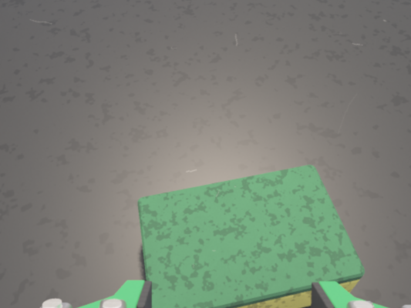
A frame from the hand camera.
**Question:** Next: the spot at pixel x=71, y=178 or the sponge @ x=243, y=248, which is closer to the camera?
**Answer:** sponge @ x=243, y=248

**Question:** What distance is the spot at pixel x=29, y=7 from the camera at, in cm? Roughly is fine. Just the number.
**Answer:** 36

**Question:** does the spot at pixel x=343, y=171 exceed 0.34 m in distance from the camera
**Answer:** No.

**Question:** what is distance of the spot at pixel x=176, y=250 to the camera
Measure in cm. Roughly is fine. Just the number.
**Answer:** 18

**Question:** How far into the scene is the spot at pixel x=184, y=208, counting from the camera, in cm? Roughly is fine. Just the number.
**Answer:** 19

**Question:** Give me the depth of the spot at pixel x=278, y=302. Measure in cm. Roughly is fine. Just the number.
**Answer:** 17

